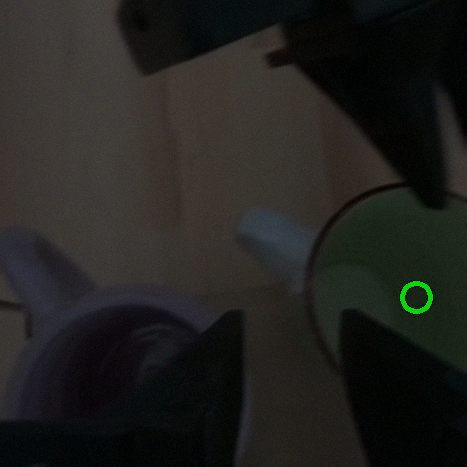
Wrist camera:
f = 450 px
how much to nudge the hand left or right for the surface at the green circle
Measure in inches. right 2.7
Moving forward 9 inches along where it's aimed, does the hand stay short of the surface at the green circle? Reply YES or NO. NO
